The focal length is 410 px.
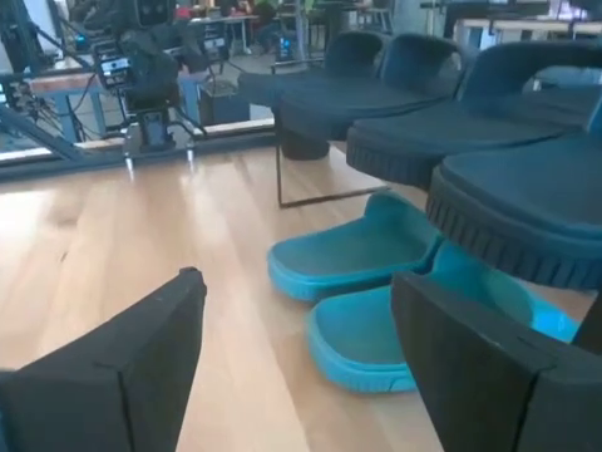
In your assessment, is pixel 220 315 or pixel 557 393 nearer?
pixel 557 393

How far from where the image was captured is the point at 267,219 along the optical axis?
1.670 ft

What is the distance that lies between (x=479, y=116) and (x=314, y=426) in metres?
0.226

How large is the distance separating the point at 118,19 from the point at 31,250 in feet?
1.091

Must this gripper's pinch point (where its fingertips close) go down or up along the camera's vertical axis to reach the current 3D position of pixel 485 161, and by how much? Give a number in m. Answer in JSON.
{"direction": "up", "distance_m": 0.047}

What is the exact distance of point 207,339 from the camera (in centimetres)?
33.0

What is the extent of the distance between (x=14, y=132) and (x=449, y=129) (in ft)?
2.301

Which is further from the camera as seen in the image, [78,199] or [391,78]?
[78,199]

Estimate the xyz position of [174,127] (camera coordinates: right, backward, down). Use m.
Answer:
(-0.231, -0.730, -0.180)

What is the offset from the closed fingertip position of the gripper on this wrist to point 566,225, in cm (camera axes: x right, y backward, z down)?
(8.4, -2.8, -1.9)

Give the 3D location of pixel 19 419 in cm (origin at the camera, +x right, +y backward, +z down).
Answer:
(-2.7, -3.6, 1.8)

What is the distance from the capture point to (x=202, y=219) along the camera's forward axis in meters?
0.512

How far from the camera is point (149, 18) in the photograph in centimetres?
53.4

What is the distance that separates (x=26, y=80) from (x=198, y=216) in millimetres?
1597

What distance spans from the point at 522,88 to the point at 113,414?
322 millimetres

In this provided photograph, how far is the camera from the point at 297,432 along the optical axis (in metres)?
0.261

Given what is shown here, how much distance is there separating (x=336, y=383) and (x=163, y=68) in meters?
0.449

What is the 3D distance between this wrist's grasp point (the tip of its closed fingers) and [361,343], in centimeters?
19.5

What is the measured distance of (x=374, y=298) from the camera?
1.077 ft

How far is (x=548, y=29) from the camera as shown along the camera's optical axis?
2.195 meters

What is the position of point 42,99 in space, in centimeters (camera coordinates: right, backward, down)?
(-109.0, -162.0, -53.1)

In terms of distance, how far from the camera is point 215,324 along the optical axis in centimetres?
34.5

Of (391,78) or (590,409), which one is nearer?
(590,409)

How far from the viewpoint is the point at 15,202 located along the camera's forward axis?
0.565m

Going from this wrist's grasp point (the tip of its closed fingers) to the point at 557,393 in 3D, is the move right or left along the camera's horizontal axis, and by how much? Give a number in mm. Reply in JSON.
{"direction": "right", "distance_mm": 33}

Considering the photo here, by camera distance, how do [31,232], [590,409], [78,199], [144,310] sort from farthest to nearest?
1. [78,199]
2. [31,232]
3. [144,310]
4. [590,409]

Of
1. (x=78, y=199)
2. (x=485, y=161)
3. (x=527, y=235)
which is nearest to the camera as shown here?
(x=527, y=235)
